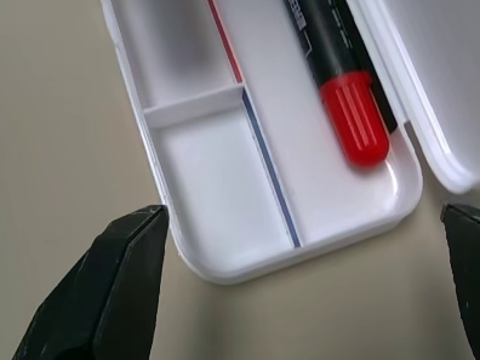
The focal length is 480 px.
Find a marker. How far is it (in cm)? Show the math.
Pixel: (342, 80)
Opposite edges: (299, 39), (342, 22)
Size in the image = √((342 - 299)² + (39 - 22)²) = 46 px
Physical size ≈ 1.7 cm
Depth = focal length · physical size / size in the image = 480 · 1.7 / 46 = 17.7 cm
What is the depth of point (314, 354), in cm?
16.2
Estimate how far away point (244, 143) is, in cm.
17.1
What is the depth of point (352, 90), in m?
0.167
